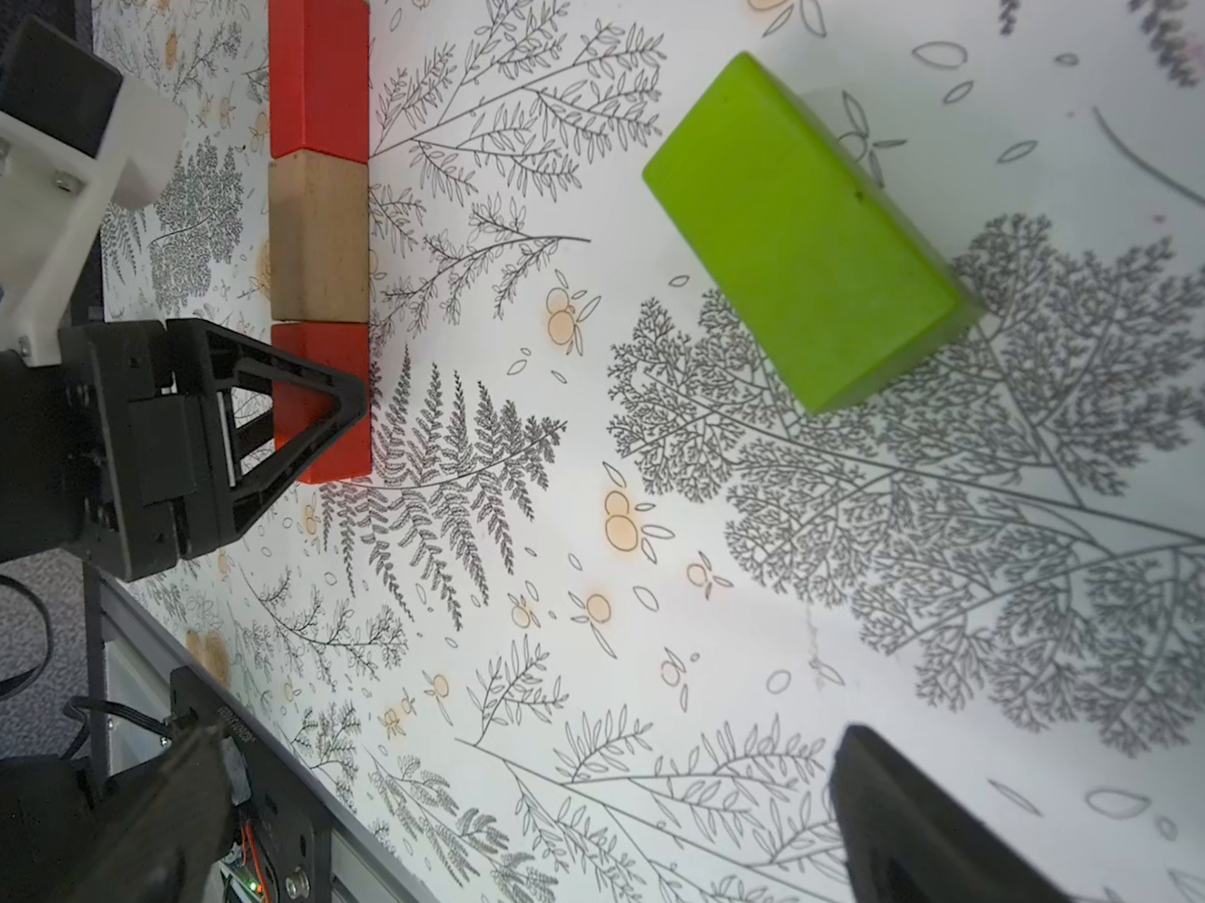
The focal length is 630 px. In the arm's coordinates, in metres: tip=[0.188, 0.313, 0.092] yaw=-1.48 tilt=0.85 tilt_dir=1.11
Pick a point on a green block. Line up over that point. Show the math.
Green block: pixel (848, 300)
Where the gripper would land: (758, 609)
Offset right in the image ≈ 0.028 m
Offset up in the image ≈ 0.067 m
Image right, in the arm's axes = (cos(yaw), sin(yaw)) = (cos(-1.48), sin(-1.48)) = (0.091, -0.996)
Image up, in the arm's axes = (-sin(yaw), cos(yaw)) = (0.996, 0.091)
Move = offset right × image right + offset up × image up = 0.028 × (0.091, -0.996) + 0.067 × (0.996, 0.091) = (0.069, -0.022) m
Target = tip + move = (0.188, 0.313) + (0.069, -0.022) = (0.257, 0.291) m
Length of the move = √(0.069² + (-0.022)²) = 0.072 m
Already lined up (within 0.02 m)? 0.072 ≥ 0.02, so no
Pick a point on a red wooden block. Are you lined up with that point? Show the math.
Red wooden block: pixel (314, 13)
Where the gripper would land: (758, 609)
Offset right in the image ≈ -0.161 m
Offset up in the image ≈ 0.178 m
Image right, in the arm's axes = (cos(yaw), sin(yaw)) = (cos(-1.48), sin(-1.48)) = (0.091, -0.996)
Image up, in the arm's axes = (-sin(yaw), cos(yaw)) = (0.996, 0.091)
Move = offset right × image right + offset up × image up = -0.161 × (0.091, -0.996) + 0.178 × (0.996, 0.091) = (0.163, 0.177) m
Target = tip + move = (0.188, 0.313) + (0.163, 0.177) = (0.351, 0.490) m
Length of the move = √(0.163² + 0.177²) = 0.241 m
Lined up (within 0.02 m)? 0.241 ≥ 0.02, so no
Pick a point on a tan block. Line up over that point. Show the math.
Tan block: pixel (314, 184)
Where the gripper would land: (758, 609)
Offset right in the image ≈ -0.163 m
Offset up in the image ≈ 0.119 m
Image right, in the arm's axes = (cos(yaw), sin(yaw)) = (cos(-1.48), sin(-1.48)) = (0.091, -0.996)
Image up, in the arm's axes = (-sin(yaw), cos(yaw)) = (0.996, 0.091)
Move = offset right × image right + offset up × image up = -0.163 × (0.091, -0.996) + 0.119 × (0.996, 0.091) = (0.104, 0.173) m
Target = tip + move = (0.188, 0.313) + (0.104, 0.173) = (0.292, 0.486) m
Length of the move = √(0.104² + 0.173²) = 0.202 m
Already lined up (within 0.02 m)? 0.202 ≥ 0.02, so no
